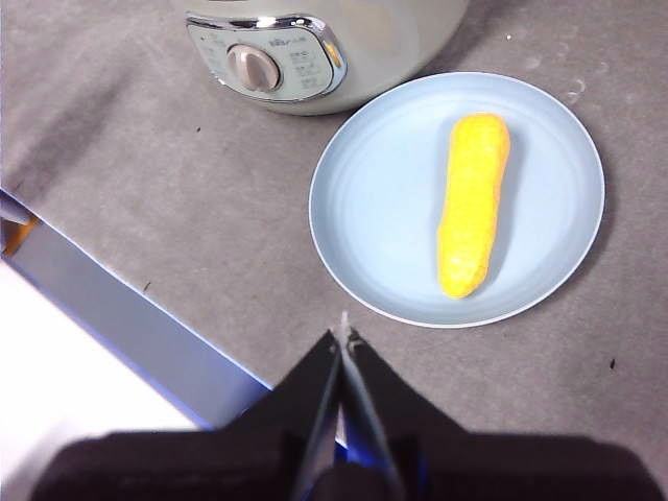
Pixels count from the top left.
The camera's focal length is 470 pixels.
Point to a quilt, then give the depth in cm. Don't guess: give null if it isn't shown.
null
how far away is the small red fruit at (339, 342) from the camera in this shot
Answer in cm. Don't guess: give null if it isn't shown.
null
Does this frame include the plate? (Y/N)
Y
